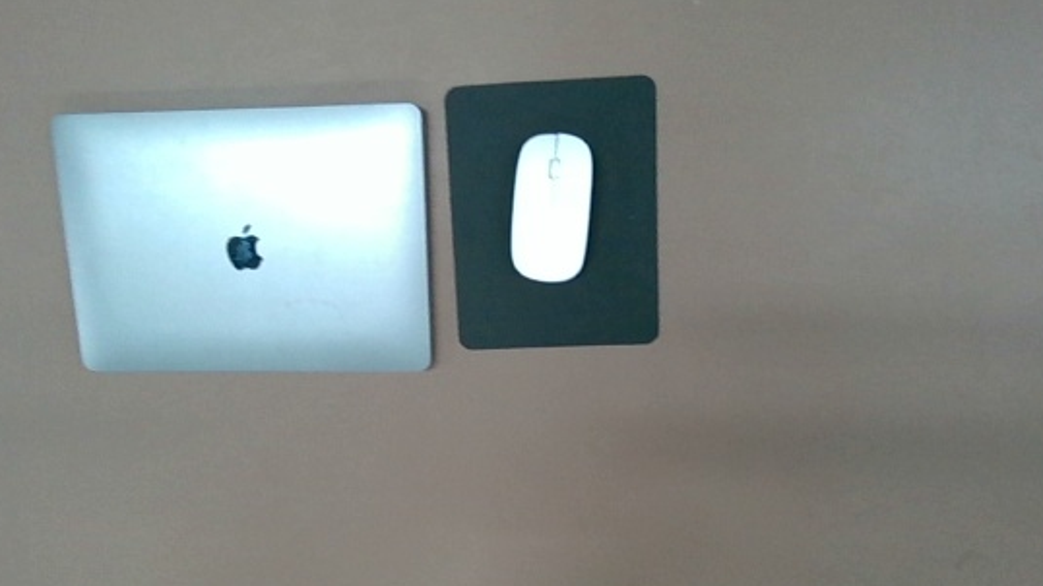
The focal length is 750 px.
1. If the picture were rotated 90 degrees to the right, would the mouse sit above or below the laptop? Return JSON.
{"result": "below"}
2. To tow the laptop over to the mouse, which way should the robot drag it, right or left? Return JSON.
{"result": "right"}
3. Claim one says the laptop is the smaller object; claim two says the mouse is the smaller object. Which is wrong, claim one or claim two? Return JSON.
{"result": "claim one"}
